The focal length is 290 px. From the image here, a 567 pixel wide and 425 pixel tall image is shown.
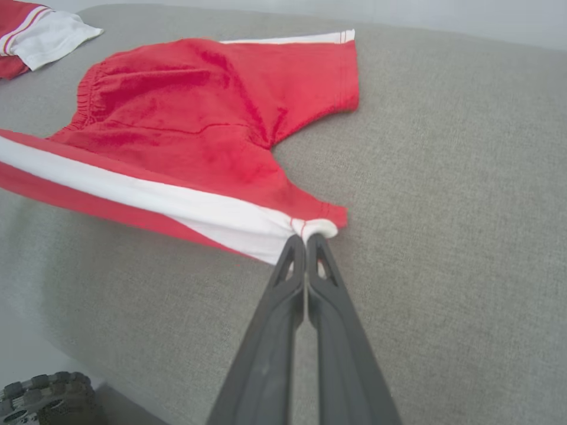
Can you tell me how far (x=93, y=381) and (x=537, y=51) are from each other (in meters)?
0.556

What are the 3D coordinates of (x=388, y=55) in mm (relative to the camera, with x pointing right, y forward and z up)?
(123, 341, 184)

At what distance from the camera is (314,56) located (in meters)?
0.332

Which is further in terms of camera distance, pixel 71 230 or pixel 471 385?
pixel 71 230

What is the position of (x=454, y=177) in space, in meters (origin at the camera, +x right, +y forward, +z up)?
(0.147, 0.237, 0.030)

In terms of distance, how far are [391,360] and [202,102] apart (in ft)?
0.994

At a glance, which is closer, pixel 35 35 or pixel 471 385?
pixel 471 385

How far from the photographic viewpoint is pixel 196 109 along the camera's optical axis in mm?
324

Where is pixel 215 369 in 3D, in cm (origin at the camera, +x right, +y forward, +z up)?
(-5.0, 21.4, -11.7)

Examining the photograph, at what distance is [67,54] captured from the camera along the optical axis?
1.614ft

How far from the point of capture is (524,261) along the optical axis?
7.61 inches

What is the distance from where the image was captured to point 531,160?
0.760 feet

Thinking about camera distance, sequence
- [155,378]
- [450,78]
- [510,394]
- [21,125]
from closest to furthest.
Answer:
[510,394] → [155,378] → [450,78] → [21,125]

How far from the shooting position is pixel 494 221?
0.212 metres

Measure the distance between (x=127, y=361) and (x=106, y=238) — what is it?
0.117 m

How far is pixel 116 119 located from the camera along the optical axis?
337 millimetres

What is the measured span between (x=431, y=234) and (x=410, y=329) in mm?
76

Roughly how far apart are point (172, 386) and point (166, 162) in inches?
7.79

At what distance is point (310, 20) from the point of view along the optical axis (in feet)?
1.383

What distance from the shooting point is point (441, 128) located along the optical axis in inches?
10.49

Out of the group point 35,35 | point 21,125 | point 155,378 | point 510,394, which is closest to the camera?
point 510,394

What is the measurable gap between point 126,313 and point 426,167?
288mm
